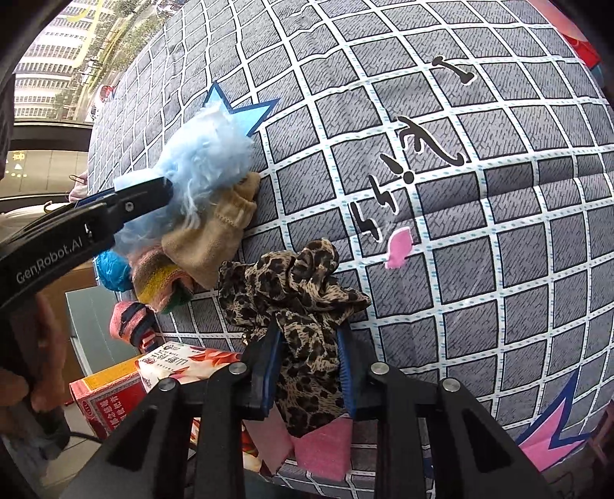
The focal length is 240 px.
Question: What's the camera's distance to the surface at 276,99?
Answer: The depth is 14.6 cm.

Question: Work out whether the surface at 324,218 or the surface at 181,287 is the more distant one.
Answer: The more distant is the surface at 181,287.

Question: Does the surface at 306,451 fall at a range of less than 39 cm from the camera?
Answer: Yep.

